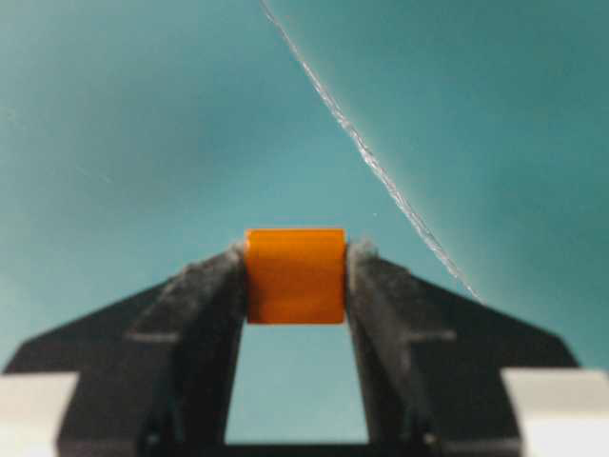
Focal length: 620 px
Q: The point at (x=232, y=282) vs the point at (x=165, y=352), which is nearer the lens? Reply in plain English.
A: The point at (x=165, y=352) is closer to the camera.
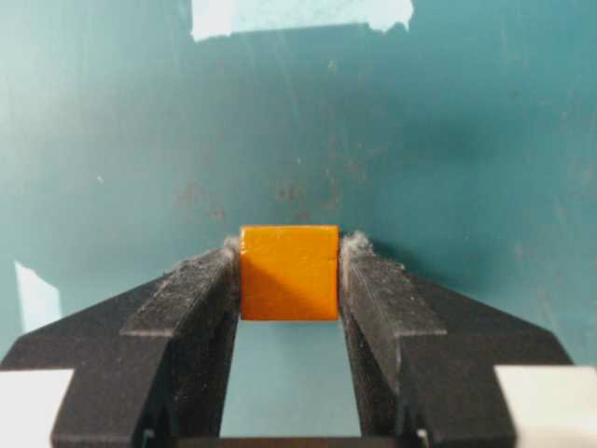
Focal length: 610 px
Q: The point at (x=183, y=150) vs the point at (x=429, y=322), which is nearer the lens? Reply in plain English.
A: The point at (x=429, y=322) is closer to the camera.
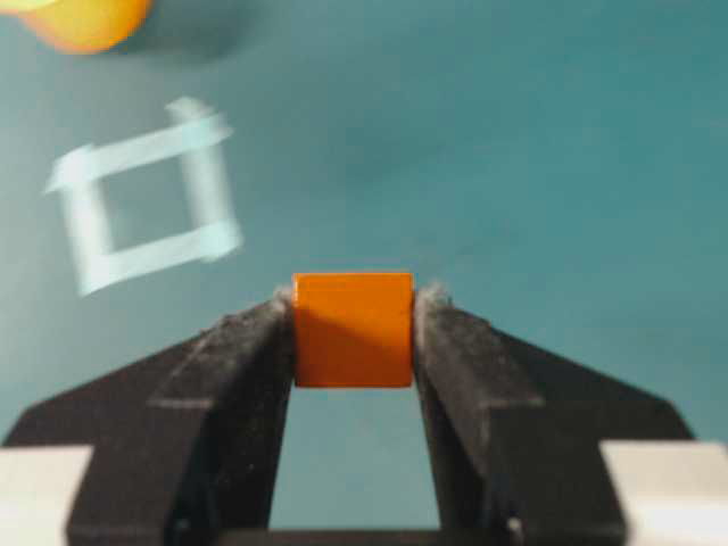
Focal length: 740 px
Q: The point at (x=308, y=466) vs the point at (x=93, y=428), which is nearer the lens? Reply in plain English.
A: The point at (x=93, y=428) is closer to the camera.
